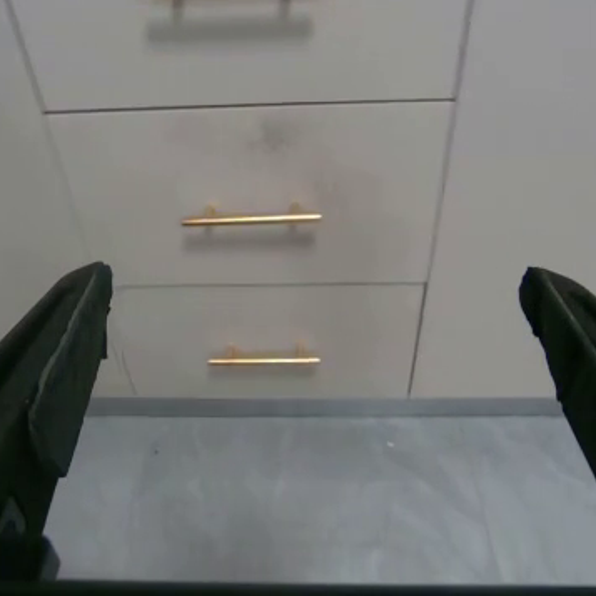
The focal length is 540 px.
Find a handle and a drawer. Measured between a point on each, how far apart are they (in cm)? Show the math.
Handle: at (294, 217), depth ≈ 61.9 cm
Drawer: at (127, 50), depth ≈ 51.6 cm
Difference across the image ≈ 21.8 cm
Depth difference = 61.9 - 51.6 = 10.3 cm
Straight-line distance = √(difference across the image² + depth difference²) = √(21.8² + 10.3²) = 24.1 cm
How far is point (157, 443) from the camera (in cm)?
84.0
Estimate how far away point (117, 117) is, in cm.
56.0
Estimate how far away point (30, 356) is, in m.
0.10
